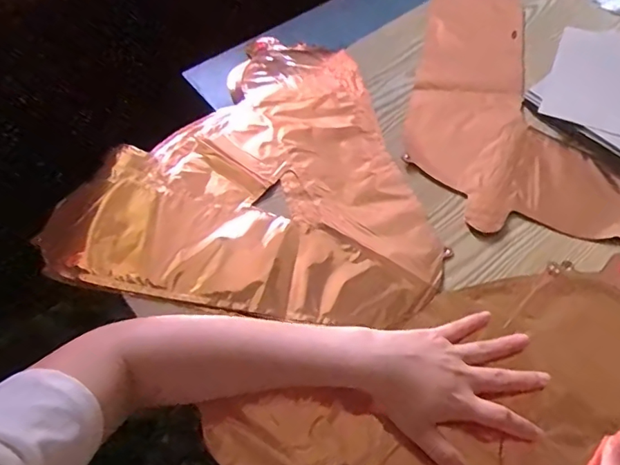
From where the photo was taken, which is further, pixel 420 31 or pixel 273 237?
pixel 420 31

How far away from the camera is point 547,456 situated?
41.5 centimetres

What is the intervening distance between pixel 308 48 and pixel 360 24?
0.110m

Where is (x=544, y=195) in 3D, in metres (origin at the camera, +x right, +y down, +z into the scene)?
(0.251, -0.040, 0.550)

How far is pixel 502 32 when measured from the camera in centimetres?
69.1

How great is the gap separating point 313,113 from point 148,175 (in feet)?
0.677

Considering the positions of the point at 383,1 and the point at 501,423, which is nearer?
the point at 501,423

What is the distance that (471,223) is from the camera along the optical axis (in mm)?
533

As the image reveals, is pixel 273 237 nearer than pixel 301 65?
Yes

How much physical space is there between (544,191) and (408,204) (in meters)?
0.147

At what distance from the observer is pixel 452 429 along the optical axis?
1.373ft

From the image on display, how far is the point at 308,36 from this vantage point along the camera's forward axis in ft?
2.452

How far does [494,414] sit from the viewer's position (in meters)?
0.411

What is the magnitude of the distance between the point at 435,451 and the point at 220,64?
0.566 m

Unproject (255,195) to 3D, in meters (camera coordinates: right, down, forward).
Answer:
(-0.059, -0.040, 0.555)

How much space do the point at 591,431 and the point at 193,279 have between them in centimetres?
37.6

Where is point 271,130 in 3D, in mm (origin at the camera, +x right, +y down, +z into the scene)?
(-45, -120, 605)

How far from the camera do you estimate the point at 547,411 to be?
436 millimetres

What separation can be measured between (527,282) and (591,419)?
5.10 inches

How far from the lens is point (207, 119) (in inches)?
24.09

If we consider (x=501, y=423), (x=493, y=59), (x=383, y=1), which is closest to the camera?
(x=501, y=423)

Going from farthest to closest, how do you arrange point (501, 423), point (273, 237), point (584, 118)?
point (584, 118) → point (273, 237) → point (501, 423)

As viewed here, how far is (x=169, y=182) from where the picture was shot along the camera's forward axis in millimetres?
564
